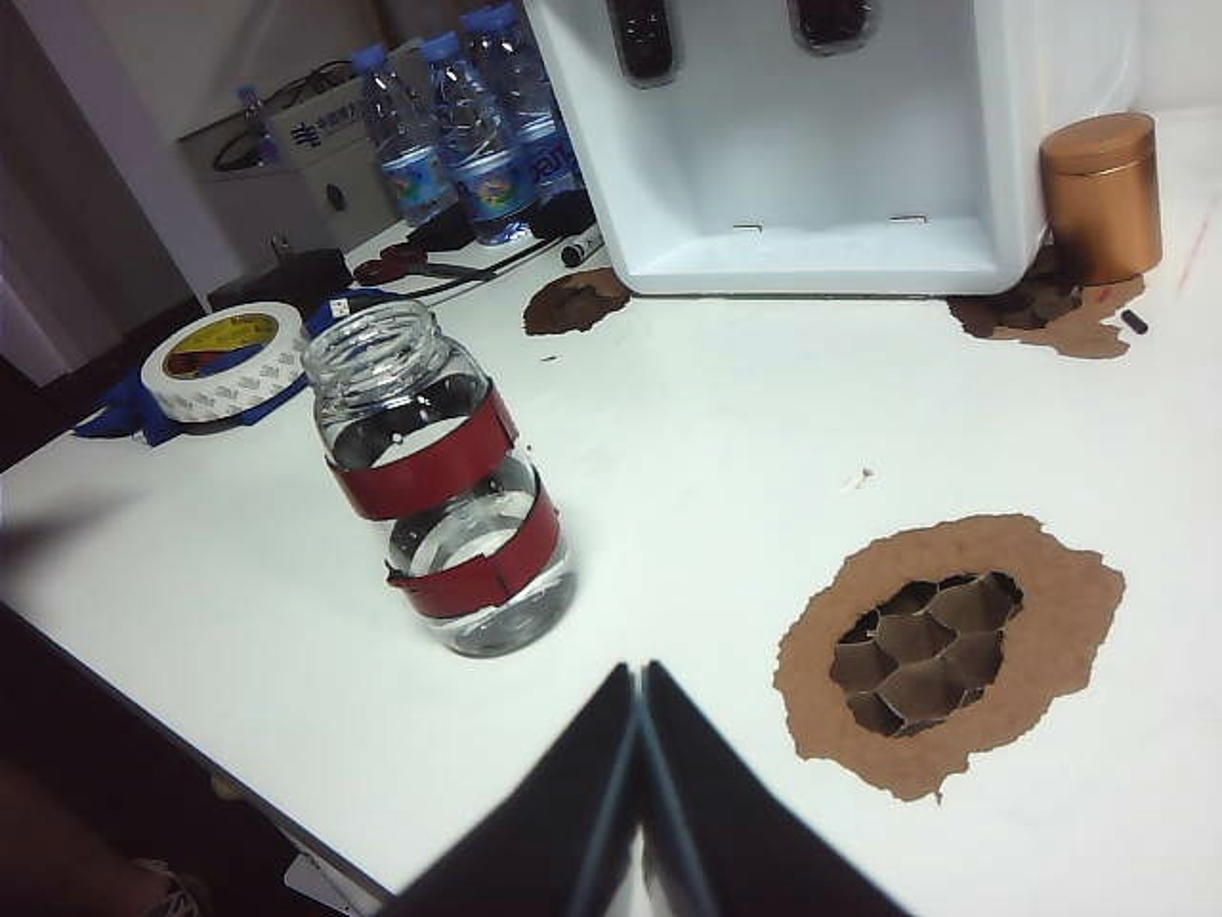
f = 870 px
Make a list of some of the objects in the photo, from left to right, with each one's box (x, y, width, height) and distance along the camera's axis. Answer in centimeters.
1. white tape roll: [141, 302, 166, 120], 60.7 cm
2. plastic water bottle: [237, 84, 42, 80], 194.1 cm
3. glass jar: [304, 302, 271, 355], 28.5 cm
4. plastic water bottle: [351, 44, 107, 183], 84.9 cm
5. plastic water bottle: [420, 31, 117, 214], 72.0 cm
6. plastic water bottle: [479, 2, 103, 201], 75.0 cm
7. white plastic bin: [525, 0, 613, 294], 44.8 cm
8. marker pen: [561, 225, 42, 42], 65.5 cm
9. copper metal canister: [1041, 113, 122, 172], 38.0 cm

